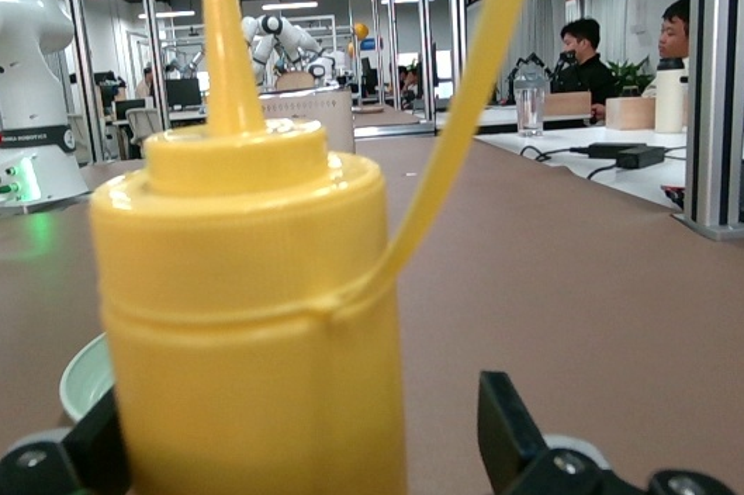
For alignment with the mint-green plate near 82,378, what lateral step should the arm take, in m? 0.155 metres to the left
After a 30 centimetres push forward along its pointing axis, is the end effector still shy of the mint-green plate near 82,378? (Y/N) N
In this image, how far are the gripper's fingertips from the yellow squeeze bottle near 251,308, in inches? 3.3 inches
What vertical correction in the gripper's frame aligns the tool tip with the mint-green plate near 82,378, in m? 0.076 metres down
